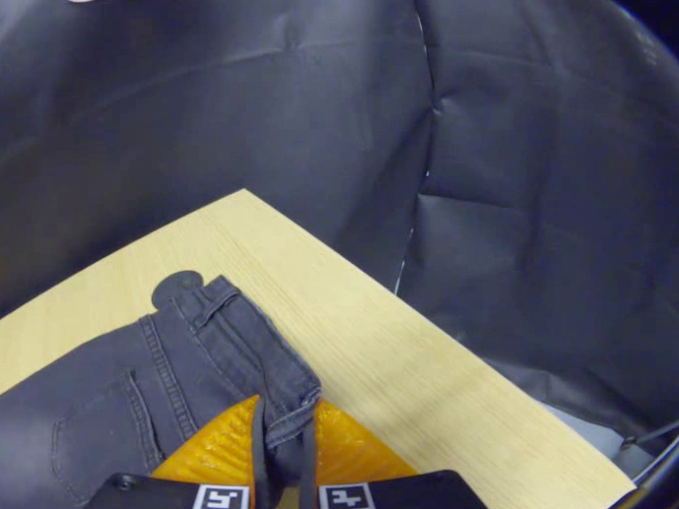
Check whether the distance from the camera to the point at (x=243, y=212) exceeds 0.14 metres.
yes
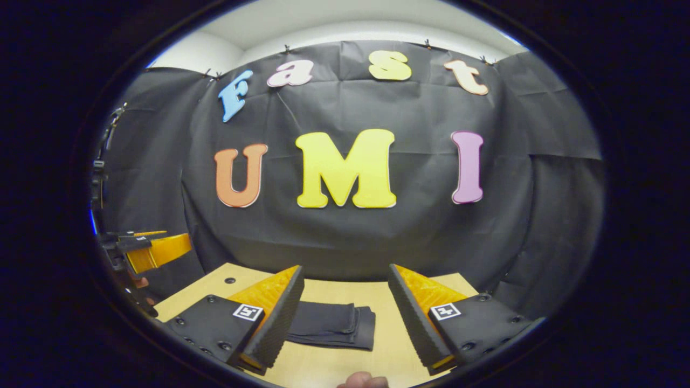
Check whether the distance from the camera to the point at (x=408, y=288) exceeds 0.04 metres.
yes
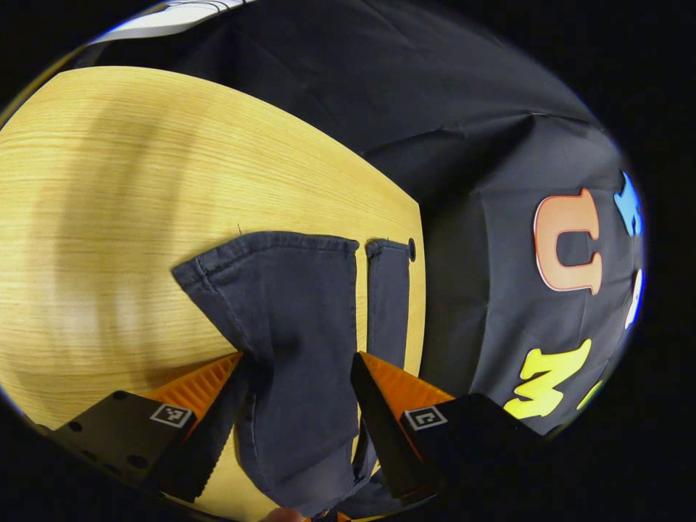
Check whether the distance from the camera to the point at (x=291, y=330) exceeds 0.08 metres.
yes
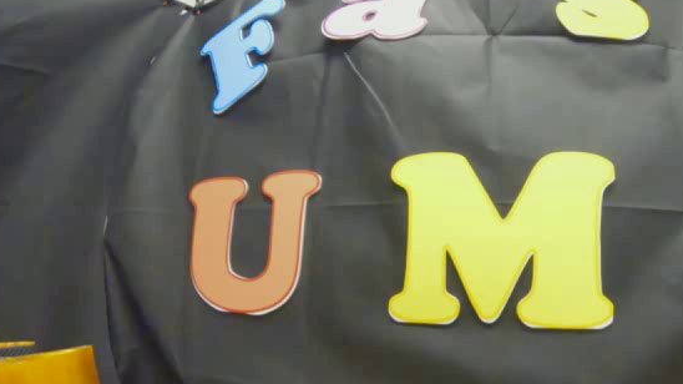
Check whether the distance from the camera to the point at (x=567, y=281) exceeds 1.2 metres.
no
